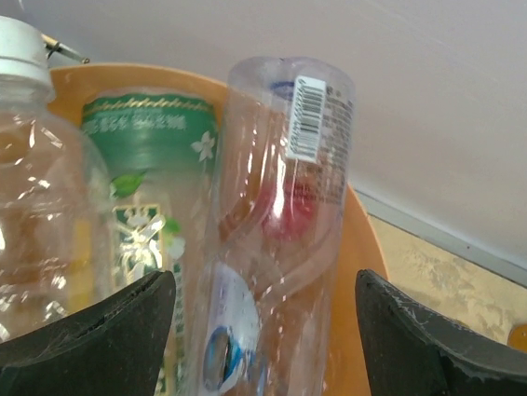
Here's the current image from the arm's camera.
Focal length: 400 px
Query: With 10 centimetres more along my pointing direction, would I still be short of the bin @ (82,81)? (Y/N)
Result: N.
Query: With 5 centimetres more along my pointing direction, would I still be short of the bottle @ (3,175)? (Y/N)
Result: N.
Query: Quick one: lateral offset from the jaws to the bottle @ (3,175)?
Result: Left 9.1 centimetres.
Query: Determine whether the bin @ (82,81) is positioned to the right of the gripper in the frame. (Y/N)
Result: N.
